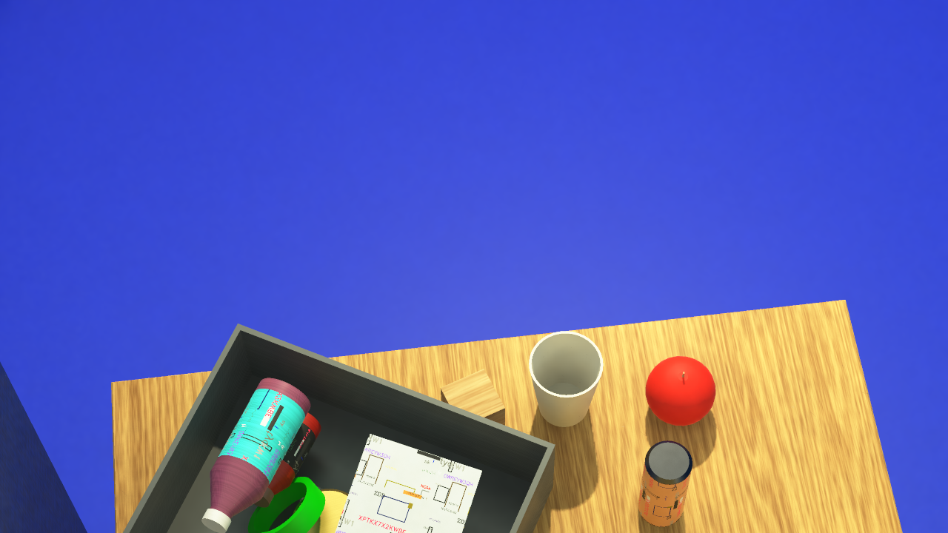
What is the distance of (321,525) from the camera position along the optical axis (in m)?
2.203

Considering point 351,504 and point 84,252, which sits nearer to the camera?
point 351,504

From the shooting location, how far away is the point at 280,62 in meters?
3.607

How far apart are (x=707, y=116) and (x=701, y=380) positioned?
53.41 inches

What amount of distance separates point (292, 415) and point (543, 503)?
0.316 meters

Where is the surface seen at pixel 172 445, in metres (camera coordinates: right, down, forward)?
(-0.341, 0.202, 2.166)

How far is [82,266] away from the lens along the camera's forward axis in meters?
3.395

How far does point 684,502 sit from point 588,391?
0.558ft

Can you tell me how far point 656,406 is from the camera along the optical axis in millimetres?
2258

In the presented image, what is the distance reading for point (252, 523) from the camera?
2200mm

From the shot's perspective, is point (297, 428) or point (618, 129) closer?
point (297, 428)

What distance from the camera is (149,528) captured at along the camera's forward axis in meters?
2.176

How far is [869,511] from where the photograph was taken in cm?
224.2

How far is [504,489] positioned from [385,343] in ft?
3.527

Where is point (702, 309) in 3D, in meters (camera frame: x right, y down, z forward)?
(0.397, 0.074, 3.334)

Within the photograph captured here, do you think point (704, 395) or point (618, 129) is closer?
point (704, 395)

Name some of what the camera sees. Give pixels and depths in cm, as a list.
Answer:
- can [664, 483]: 212.3 cm

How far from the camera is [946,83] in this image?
356.1 centimetres
